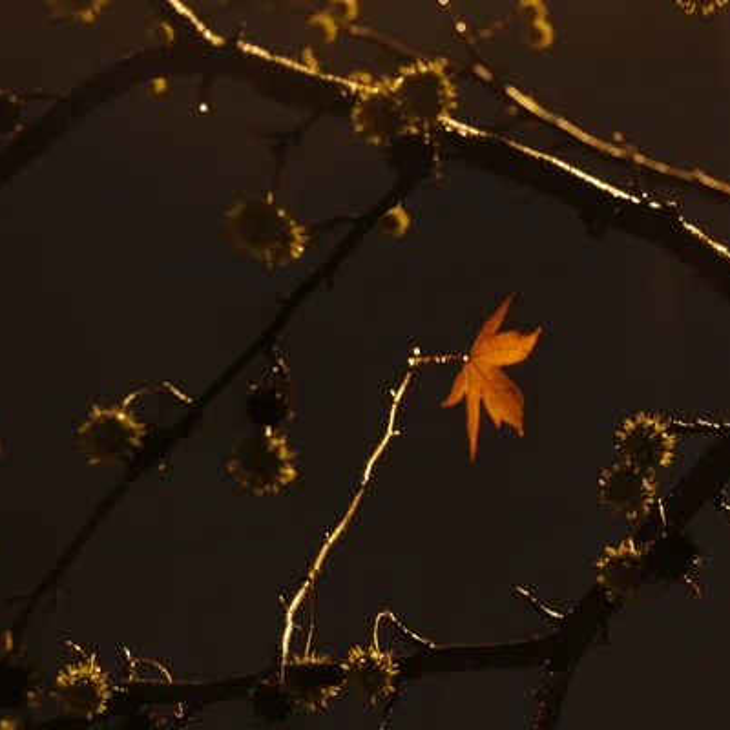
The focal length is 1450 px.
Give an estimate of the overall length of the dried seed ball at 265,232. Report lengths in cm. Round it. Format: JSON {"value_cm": 3}
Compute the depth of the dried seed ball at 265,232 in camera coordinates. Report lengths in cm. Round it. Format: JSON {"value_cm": 52}
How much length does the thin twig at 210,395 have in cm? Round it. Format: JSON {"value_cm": 20}
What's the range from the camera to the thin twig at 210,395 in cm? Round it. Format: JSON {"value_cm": 47}
